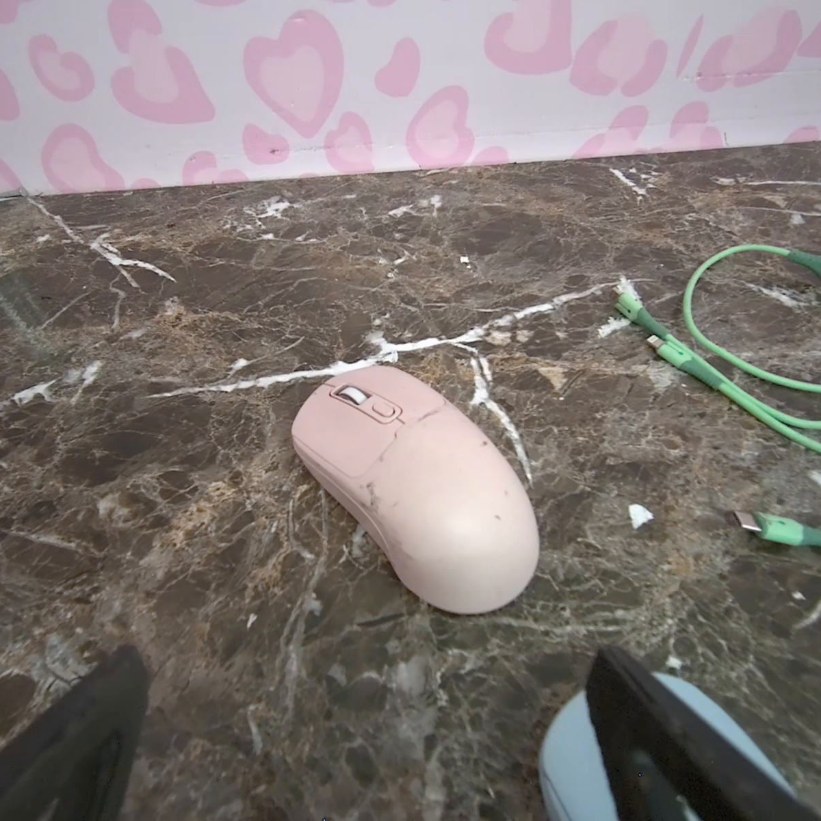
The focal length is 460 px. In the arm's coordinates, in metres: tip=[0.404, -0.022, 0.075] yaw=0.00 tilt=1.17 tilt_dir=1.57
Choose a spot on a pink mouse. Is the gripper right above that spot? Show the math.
Pink mouse: at (397, 454)
Spot straight below the gripper: (369, 724)
Offset right in the image ≈ 0.011 m
Offset up in the image ≈ 0.072 m
Image right, in the arm's axes = (cos(yaw), sin(yaw)) = (cos(0.00), sin(0.00)) = (1.000, 0.000)
Image up, in the arm's axes = (-sin(yaw), cos(yaw)) = (0.000, 1.000)
Move = offset right × image right + offset up × image up = 0.011 × (1.000, 0.000) + 0.072 × (0.000, 1.000) = (0.011, 0.072) m
Target = tip + move = (0.404, -0.022) + (0.011, 0.072) = (0.415, 0.050) m
Length of the move = √(0.011² + 0.072²) = 0.073 m
Lined up (within 0.02 m)? 0.073 ≥ 0.02, so no
